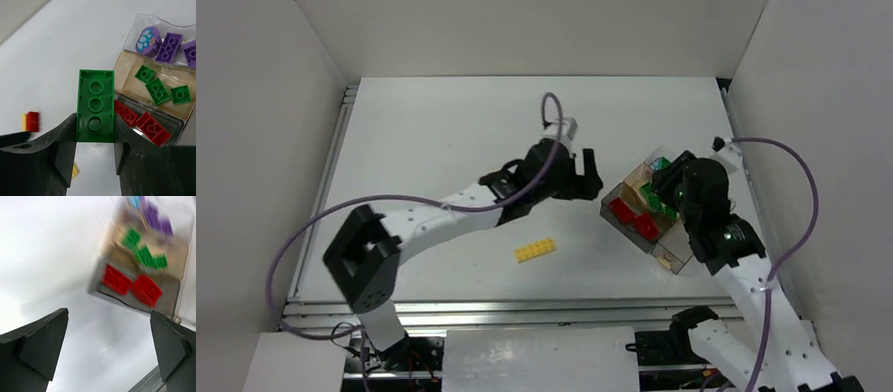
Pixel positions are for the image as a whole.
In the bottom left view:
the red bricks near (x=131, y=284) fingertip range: 17.5 cm
